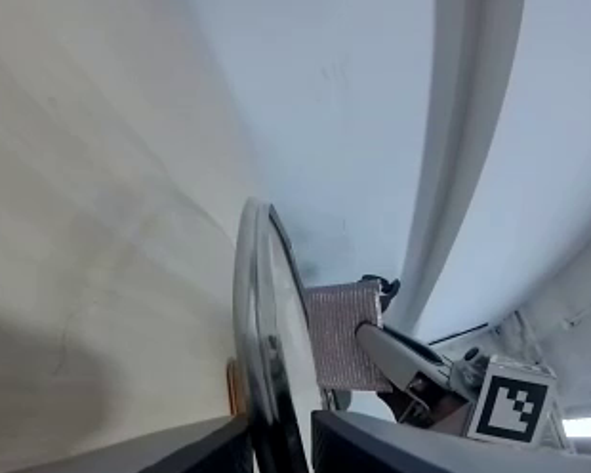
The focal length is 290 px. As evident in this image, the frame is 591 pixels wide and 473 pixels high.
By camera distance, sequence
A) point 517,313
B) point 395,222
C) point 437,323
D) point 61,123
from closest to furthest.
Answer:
1. point 61,123
2. point 395,222
3. point 437,323
4. point 517,313

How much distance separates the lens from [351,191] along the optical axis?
112.4cm

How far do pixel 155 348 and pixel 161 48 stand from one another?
1.098ft

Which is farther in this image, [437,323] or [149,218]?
[437,323]

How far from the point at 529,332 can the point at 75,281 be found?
13.244ft

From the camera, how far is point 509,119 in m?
0.765

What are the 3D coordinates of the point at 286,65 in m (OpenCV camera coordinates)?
(-0.021, -0.451, 0.713)

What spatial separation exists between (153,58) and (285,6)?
0.498m

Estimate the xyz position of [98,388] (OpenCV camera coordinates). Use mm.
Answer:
(-81, 60, 94)

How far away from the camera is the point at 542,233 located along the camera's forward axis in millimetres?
1457

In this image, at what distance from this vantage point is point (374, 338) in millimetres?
272

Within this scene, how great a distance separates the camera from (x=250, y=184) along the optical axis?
635mm

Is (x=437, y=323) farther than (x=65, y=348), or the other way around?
(x=437, y=323)

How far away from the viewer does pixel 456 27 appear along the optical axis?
2.219ft

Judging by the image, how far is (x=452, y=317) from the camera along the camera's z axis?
2311mm

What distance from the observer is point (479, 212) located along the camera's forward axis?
1128mm

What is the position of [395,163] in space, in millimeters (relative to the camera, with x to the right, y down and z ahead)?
(373, -280, 1047)

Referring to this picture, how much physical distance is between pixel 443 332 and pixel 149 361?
323.9 centimetres

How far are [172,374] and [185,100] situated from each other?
0.322 m

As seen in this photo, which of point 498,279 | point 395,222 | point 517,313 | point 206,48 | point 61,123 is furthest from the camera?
point 517,313

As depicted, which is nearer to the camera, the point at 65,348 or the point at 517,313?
the point at 65,348

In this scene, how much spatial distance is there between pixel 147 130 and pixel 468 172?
44.71 inches

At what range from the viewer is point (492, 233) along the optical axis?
130.1 centimetres
